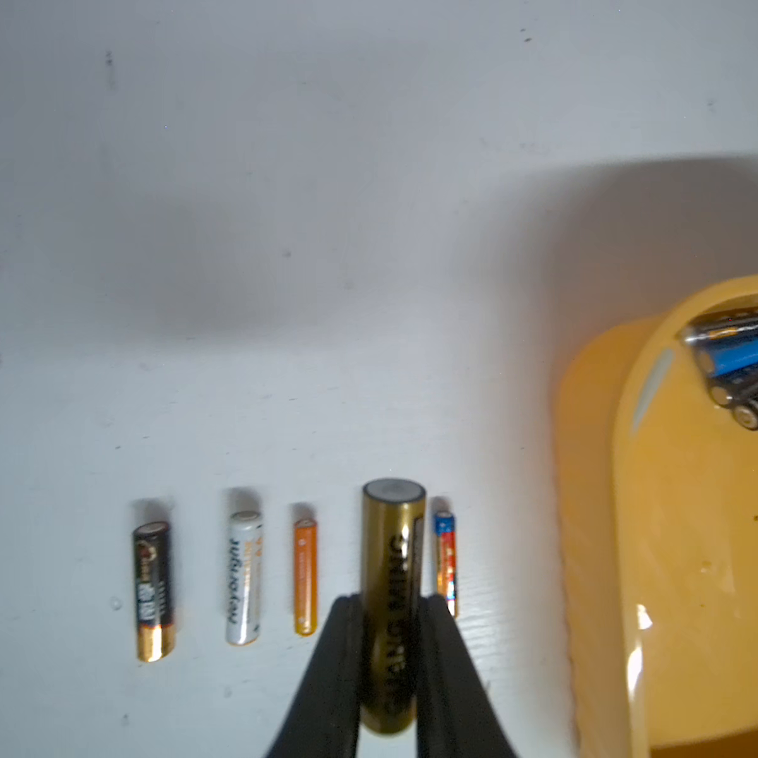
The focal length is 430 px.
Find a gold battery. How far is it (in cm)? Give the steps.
Location: (395, 498)
Endpoints: (363, 605), (416, 606)
Apparent span = sqrt((416 - 363)^2 + (606 - 605)^2) = 53 px
Actual span: about 1.0 cm
Depth = focal length * actual span / apparent span = 430 * 1.0 / 53 = 8.1 cm
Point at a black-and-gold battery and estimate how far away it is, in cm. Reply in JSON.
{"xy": [151, 538], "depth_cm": 16.9}
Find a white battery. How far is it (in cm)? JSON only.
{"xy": [244, 522], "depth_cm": 17.3}
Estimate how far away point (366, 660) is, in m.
0.08
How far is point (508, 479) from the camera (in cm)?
19.5
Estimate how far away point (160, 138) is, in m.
0.18
